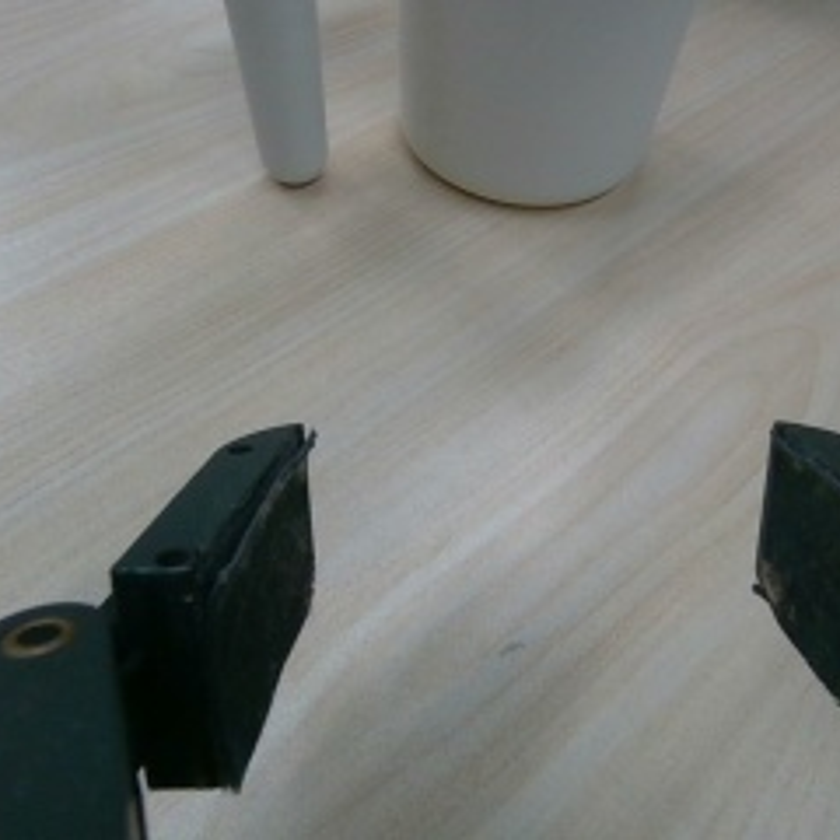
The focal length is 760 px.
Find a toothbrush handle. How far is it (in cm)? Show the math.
Location: (295, 124)
Edge pixels: (248, 96), (320, 81)
Apparent size = sqrt((320 - 248)**2 + (96 - 81)**2) = 74 px
Actual size ~ 1.7 cm
Depth = focal length * actual size / apparent size = 760 * 1.7 / 74 = 17.5 cm
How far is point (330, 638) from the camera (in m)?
0.13
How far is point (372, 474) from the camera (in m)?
0.15
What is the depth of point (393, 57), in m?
0.24
